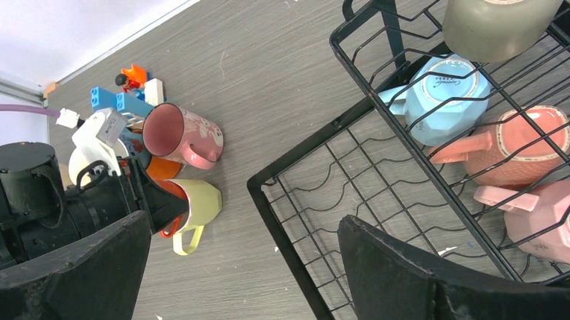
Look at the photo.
left or right for the pink mug at (182,136)
left
What's the approach-axis offset to the pink mug at (182,136) from the fingertips, in cm?
28.0
